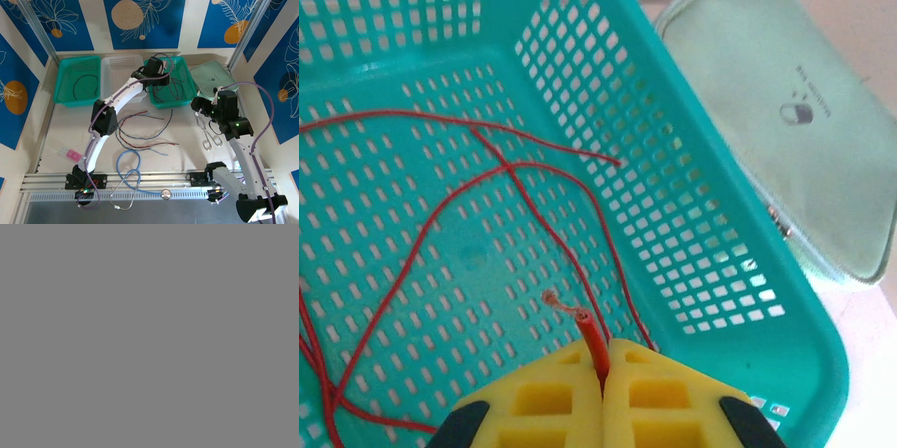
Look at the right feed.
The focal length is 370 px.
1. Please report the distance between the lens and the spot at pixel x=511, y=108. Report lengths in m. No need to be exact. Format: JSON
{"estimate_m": 0.28}
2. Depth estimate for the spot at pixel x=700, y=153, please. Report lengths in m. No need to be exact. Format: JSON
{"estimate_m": 0.21}
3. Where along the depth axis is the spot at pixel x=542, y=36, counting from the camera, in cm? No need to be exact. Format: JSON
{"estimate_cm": 25}
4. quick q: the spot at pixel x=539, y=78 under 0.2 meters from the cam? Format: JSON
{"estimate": false}
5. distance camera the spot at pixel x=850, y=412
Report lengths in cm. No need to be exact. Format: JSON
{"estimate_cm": 34}
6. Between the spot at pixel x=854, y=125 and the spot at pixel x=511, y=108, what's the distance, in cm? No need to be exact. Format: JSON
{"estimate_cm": 30}
